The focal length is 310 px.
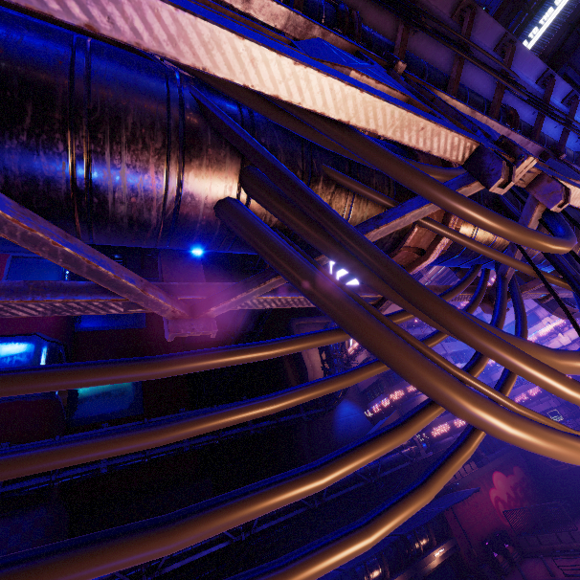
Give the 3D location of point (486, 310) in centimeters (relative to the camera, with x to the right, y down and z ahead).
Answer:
(330, 34, 507)

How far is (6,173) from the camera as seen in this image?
5.37 ft

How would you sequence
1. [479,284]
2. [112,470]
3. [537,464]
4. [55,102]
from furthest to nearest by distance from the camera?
[537,464] > [112,470] > [479,284] > [55,102]

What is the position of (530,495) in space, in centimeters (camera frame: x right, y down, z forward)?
(2284, 1943, 2876)

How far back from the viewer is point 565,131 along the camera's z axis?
26.6 ft

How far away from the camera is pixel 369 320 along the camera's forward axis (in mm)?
1938

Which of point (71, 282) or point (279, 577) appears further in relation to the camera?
point (71, 282)

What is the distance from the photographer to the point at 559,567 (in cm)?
2035

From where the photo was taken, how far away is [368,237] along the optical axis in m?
2.48

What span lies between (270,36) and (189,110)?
0.93 m

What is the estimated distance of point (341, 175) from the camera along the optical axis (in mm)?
2516

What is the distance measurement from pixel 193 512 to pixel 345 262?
5.07 feet

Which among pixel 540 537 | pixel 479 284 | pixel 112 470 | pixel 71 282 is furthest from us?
pixel 540 537

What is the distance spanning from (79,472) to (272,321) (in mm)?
52568

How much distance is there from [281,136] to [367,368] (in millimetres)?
1971

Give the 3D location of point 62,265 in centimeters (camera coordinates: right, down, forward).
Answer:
(-129, -14, 177)

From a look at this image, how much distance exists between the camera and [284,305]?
10.9ft

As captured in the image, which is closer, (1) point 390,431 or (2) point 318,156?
(1) point 390,431

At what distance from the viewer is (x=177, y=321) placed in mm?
2517

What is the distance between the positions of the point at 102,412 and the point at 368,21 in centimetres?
3586

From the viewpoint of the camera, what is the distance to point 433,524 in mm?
23794

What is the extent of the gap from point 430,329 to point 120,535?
43.3m

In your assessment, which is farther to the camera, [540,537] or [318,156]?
[540,537]
